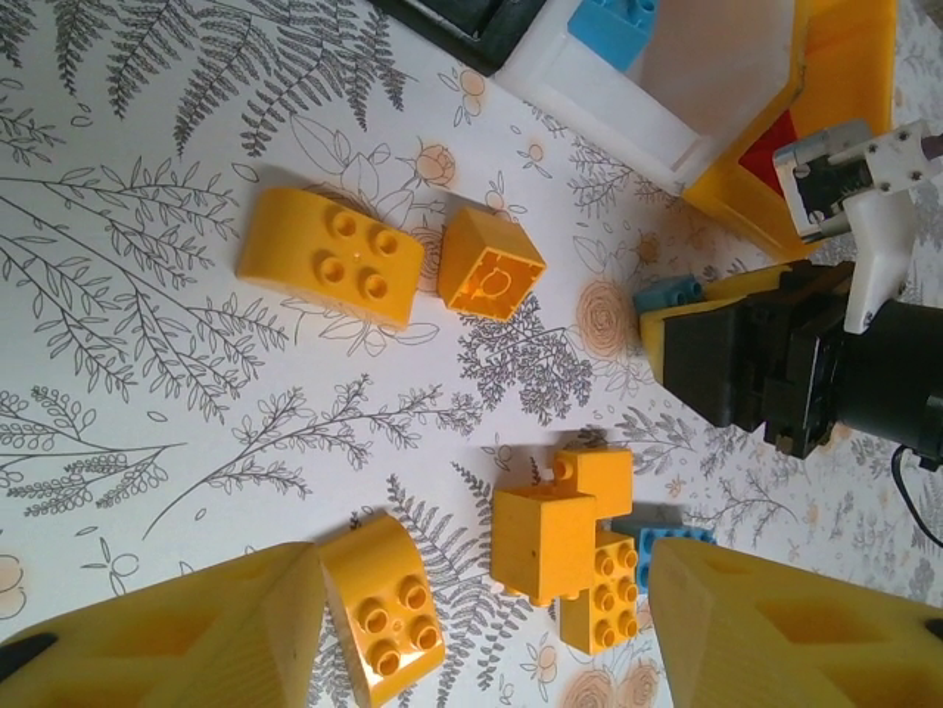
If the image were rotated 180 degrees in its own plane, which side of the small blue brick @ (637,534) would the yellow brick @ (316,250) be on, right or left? Right
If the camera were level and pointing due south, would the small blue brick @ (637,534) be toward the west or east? West
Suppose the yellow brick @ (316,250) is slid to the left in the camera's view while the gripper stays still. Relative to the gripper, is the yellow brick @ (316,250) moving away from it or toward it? Away from it
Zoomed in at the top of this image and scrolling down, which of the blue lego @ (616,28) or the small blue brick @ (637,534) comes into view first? The blue lego
